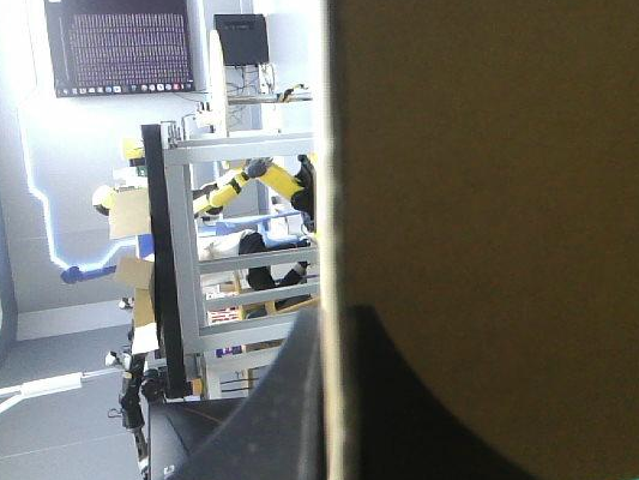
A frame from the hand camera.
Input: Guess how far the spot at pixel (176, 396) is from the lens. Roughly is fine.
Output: 1.86 m
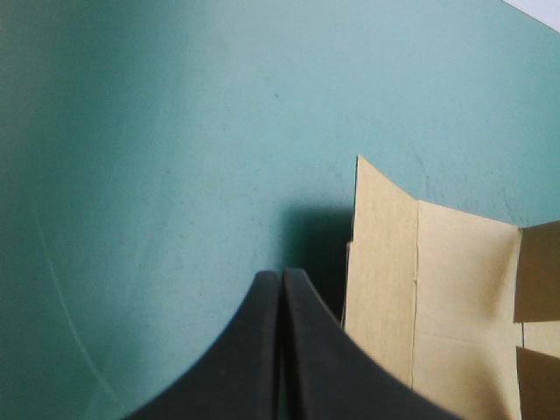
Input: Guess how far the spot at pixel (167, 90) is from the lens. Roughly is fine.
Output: 0.31 m
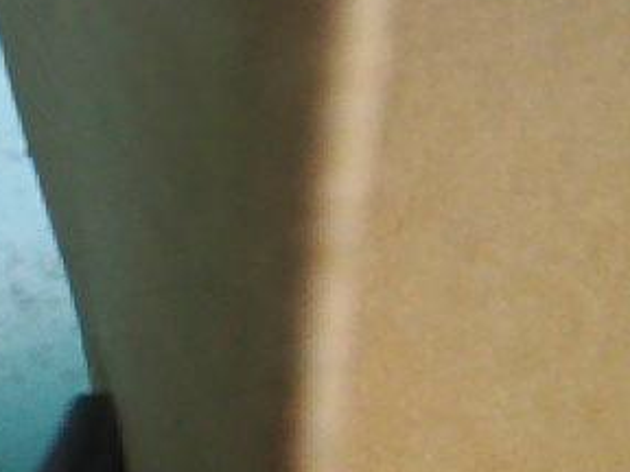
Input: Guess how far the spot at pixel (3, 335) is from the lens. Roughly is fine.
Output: 0.36 m
